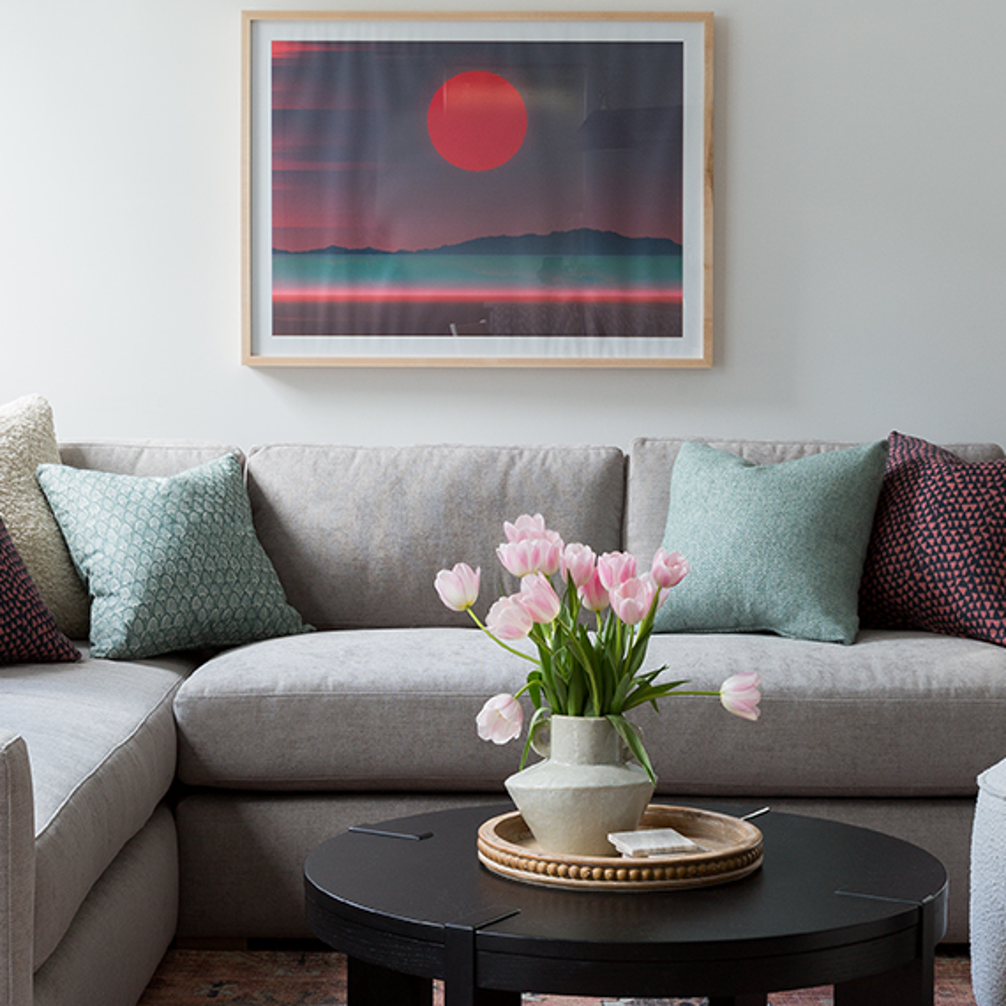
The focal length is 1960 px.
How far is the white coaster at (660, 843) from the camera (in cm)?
259.6
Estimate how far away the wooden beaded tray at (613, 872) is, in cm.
258.6
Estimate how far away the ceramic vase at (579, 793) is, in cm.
261.3
